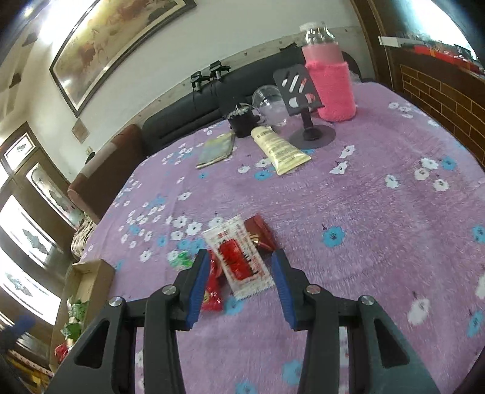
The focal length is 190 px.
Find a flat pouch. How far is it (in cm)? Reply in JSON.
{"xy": [217, 148], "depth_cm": 39.4}
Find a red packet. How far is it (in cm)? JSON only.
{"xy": [212, 288], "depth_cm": 16.6}
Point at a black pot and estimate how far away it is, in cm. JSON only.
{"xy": [242, 121], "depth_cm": 36.8}
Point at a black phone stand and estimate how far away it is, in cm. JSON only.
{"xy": [306, 100], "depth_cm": 23.9}
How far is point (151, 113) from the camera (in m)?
1.508
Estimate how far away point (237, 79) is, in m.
1.087
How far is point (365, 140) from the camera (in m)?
0.210
